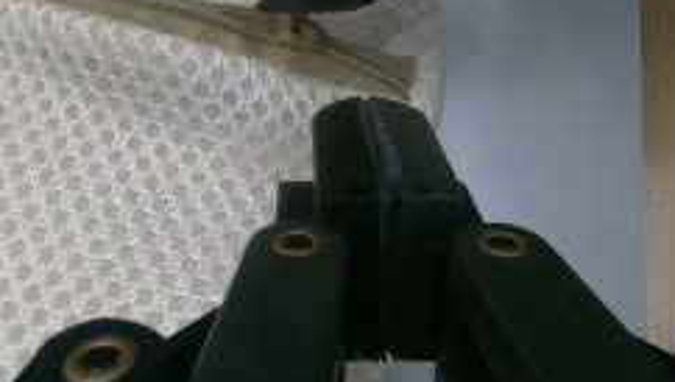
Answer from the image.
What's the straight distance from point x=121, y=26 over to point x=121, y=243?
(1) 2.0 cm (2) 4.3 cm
2
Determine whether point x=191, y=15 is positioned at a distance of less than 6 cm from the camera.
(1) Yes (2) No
2
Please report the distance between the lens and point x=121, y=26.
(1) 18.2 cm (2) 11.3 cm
2
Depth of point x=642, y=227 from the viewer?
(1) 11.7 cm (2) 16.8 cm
1
